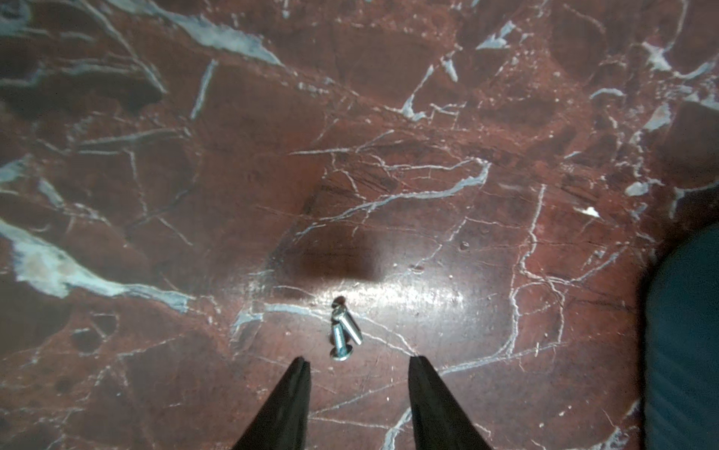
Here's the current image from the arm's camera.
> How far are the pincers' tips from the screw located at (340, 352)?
3.6 cm
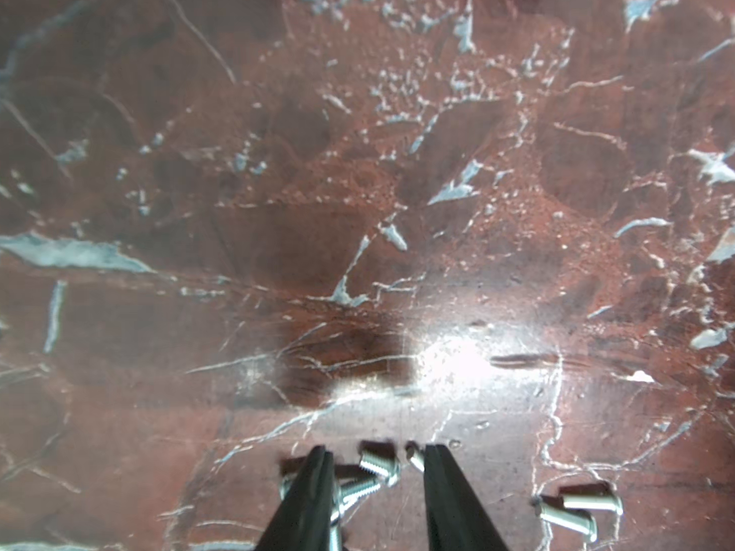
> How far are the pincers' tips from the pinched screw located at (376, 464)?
2.7 cm
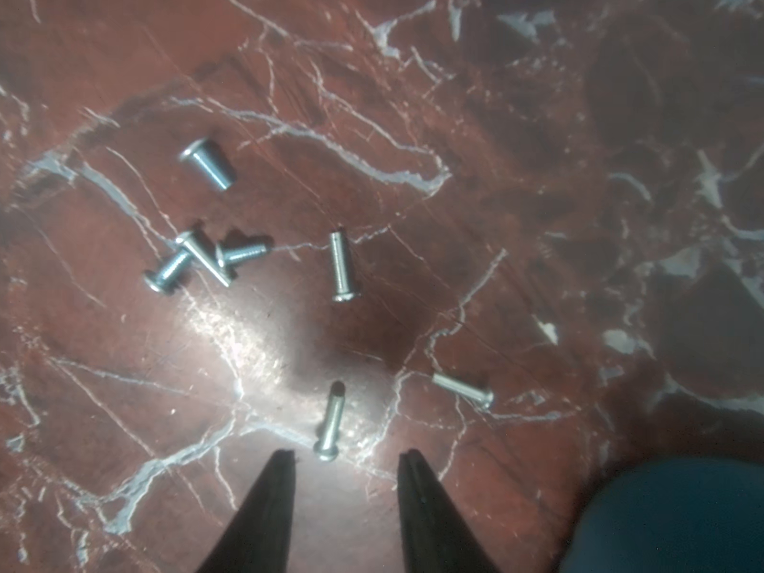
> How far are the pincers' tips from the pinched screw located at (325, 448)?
3.5 cm
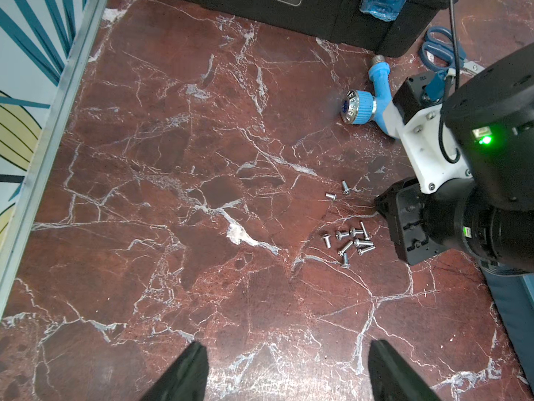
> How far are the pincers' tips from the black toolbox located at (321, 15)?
36.7 cm
